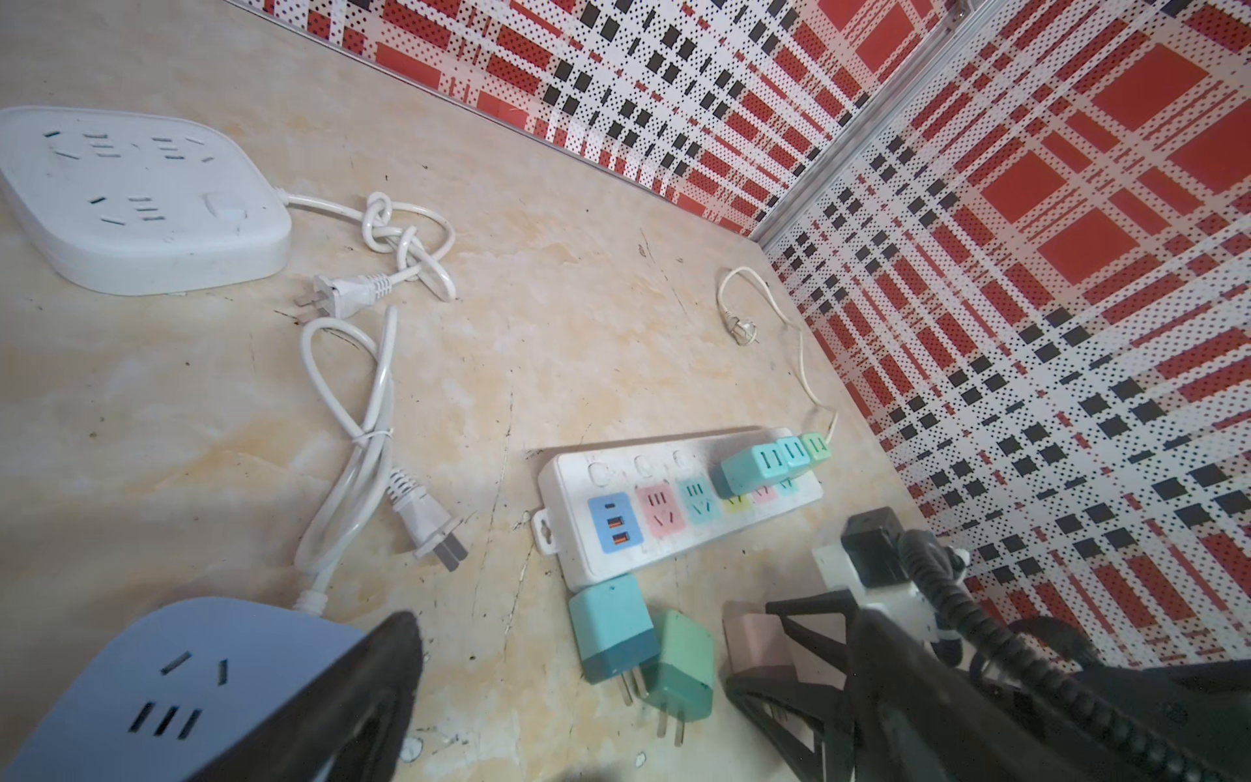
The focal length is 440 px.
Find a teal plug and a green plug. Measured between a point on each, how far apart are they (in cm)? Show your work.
Teal plug: pixel (614, 633), depth: about 24.7 cm
Green plug: pixel (679, 677), depth: about 25.5 cm
Offset across the image: about 4.7 cm
Depth offset = 25.5 - 24.7 = 0.8 cm
Total distance = sqrt(offset across the image^2 + depth offset^2) = sqrt(4.7^2 + 0.8^2) = 4.8 cm
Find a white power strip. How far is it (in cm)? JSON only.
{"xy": [640, 503], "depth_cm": 30.4}
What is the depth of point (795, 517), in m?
0.455
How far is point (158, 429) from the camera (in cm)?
20.2
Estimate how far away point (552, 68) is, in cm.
57.4
